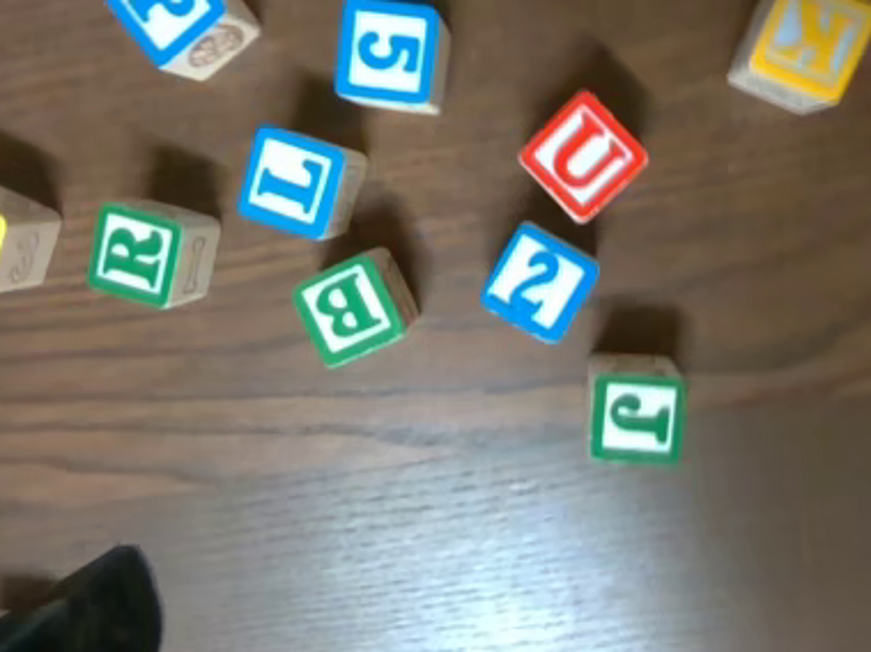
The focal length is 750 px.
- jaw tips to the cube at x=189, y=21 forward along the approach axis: 17.9cm
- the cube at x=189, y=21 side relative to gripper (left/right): Left
